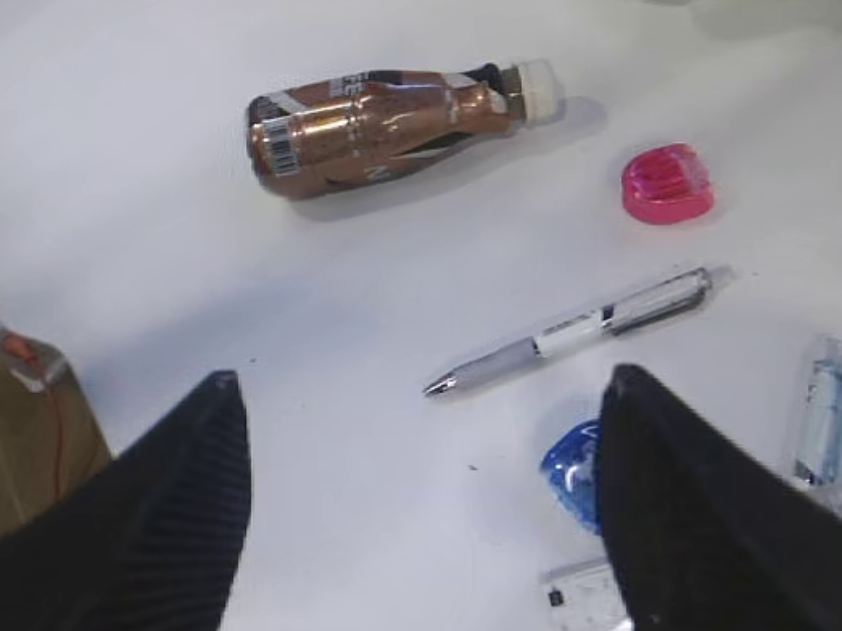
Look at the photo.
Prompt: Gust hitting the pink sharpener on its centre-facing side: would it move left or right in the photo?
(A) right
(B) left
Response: (A)

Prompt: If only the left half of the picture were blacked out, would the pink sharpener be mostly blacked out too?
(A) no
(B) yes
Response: (A)

